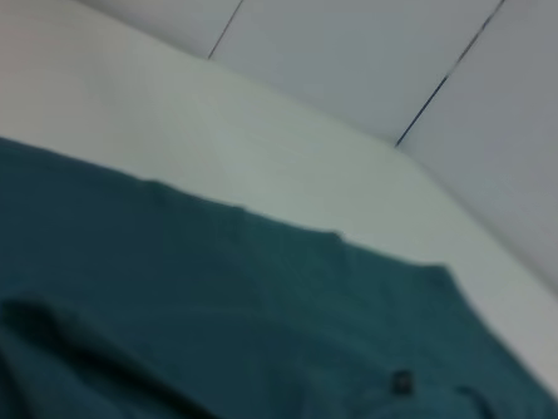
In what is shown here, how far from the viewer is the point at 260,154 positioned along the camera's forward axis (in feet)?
2.527

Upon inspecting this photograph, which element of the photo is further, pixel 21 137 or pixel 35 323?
pixel 21 137

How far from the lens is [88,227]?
443 millimetres

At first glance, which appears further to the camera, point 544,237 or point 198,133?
point 544,237

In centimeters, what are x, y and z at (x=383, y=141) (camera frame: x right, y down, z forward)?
(15.8, -10.4, 118.2)

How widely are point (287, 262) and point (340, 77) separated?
22.42 inches

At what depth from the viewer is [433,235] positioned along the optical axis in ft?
2.912

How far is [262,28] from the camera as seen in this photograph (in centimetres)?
99.0

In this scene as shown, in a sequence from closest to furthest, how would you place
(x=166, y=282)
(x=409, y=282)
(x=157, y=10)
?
(x=166, y=282), (x=409, y=282), (x=157, y=10)

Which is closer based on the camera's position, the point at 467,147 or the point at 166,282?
the point at 166,282

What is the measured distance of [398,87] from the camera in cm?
113.9

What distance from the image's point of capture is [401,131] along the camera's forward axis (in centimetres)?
119.3

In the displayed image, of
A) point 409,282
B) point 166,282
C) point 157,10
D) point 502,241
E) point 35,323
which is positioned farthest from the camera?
point 502,241

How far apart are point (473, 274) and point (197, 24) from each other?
444 millimetres

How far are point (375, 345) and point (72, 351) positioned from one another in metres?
0.263

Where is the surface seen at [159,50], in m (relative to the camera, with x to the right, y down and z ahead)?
(-0.138, -0.184, 0.887)

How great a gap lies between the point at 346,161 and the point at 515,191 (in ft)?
0.832

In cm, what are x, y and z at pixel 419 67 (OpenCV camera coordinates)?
(20.3, -20.6, 113.5)

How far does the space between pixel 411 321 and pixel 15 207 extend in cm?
32.6

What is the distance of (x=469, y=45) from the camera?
115.3 cm

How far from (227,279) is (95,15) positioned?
48.5 cm

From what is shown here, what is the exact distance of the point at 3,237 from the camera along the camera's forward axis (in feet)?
1.262

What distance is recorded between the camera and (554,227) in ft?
3.266
